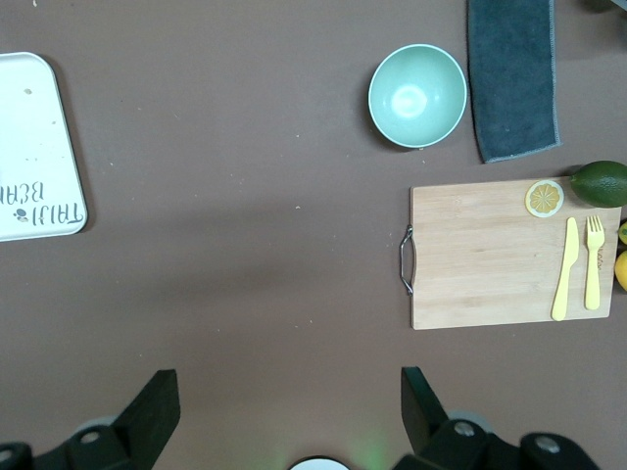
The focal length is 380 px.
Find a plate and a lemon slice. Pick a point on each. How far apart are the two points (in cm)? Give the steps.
Plate: at (42, 203), depth ~ 58.6 cm
Lemon slice: at (545, 196), depth ~ 58.1 cm
Difference across the image ~ 78.1 cm
Depth difference = 58.6 - 58.1 = 0.5 cm
Straight-line distance = sqrt(difference across the image**2 + depth difference**2) = sqrt(78.1**2 + 0.5**2) = 78.1 cm
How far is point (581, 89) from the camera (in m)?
0.56
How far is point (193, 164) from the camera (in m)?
0.58
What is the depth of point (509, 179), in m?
0.59
